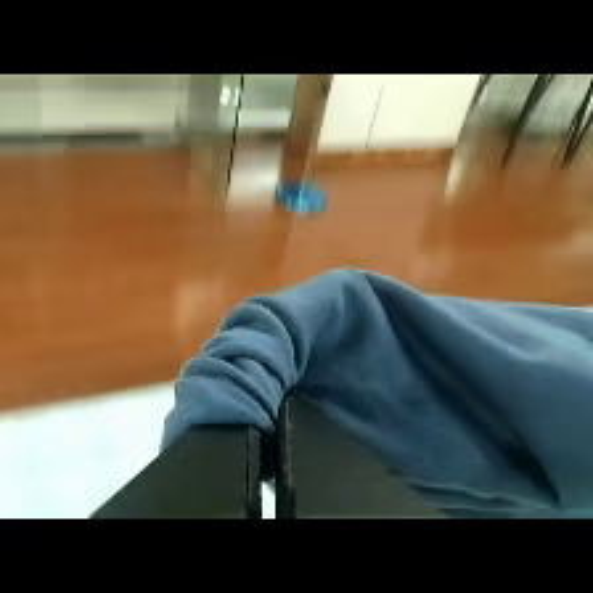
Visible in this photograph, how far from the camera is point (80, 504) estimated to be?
0.726 meters
